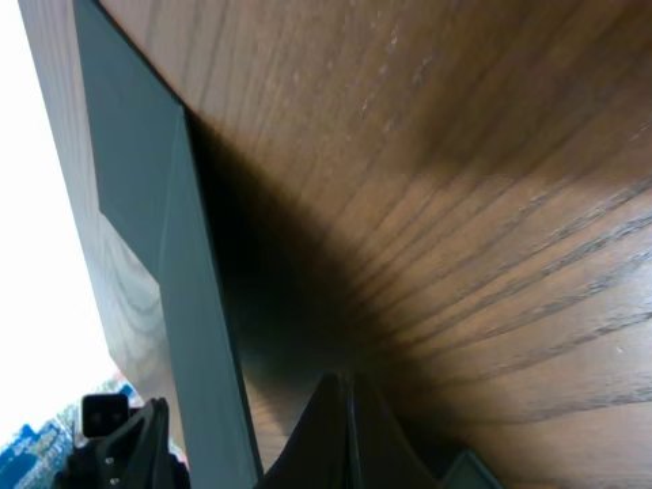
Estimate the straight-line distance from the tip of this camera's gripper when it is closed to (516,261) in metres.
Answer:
0.053

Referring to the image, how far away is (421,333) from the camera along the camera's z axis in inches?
5.65

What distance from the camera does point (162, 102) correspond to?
186 millimetres

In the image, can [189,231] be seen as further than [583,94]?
Yes

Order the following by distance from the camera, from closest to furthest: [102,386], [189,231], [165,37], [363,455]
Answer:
[363,455]
[165,37]
[189,231]
[102,386]

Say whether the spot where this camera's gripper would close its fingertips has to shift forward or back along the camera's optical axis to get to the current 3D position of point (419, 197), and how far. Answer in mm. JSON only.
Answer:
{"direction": "forward", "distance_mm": 20}

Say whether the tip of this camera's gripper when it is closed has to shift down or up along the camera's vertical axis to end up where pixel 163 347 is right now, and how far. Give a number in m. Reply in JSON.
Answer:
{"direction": "down", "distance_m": 0.073}

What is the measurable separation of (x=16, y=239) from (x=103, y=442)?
232 millimetres

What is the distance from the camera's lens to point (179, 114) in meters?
0.178

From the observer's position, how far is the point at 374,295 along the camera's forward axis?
0.151 m

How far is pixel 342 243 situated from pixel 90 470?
35.0cm

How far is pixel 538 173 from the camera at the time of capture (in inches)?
3.49

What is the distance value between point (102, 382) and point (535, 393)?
1.275 m

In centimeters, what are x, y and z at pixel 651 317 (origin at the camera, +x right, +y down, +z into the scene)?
(6.6, 1.5, 8.7)

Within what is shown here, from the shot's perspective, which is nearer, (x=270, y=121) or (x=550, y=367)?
(x=550, y=367)

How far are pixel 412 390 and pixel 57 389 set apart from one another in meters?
1.232

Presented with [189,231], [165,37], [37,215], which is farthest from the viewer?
[37,215]

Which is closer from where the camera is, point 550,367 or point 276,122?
point 550,367

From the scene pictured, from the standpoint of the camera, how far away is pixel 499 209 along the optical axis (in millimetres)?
99

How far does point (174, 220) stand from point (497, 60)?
17.7 cm

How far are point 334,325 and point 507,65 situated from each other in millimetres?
124

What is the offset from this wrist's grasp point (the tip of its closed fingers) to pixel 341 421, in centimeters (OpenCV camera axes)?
(0.0, -0.5, -2.3)

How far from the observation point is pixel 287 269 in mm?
186

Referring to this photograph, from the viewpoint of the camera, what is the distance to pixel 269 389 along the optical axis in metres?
0.290

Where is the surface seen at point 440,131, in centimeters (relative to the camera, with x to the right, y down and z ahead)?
(2.6, -2.6, 10.0)

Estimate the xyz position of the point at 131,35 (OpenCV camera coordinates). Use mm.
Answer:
(-79, -84, 179)

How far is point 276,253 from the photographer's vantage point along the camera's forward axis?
186mm
